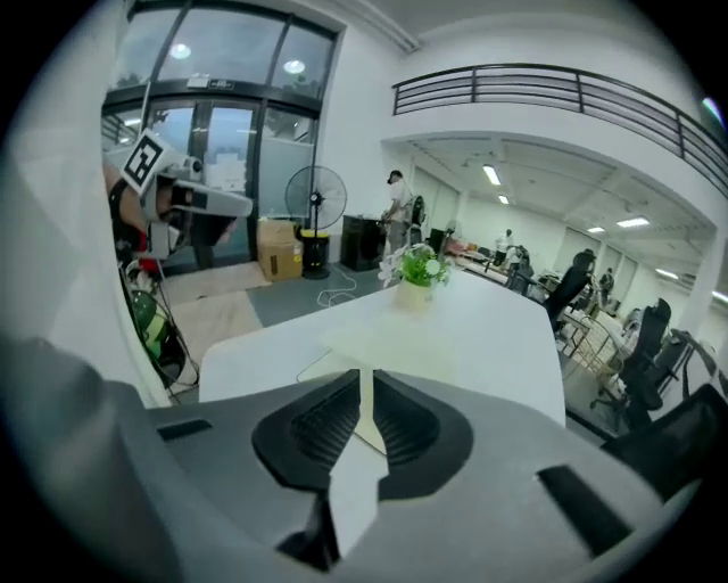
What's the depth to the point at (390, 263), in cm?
about 47.5 cm
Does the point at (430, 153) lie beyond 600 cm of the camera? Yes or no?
no
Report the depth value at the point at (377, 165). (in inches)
about 114.6 in
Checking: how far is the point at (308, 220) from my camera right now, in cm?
about 294.2 cm
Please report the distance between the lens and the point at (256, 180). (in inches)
about 79.7 in
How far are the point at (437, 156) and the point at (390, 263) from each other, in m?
about 4.726 m
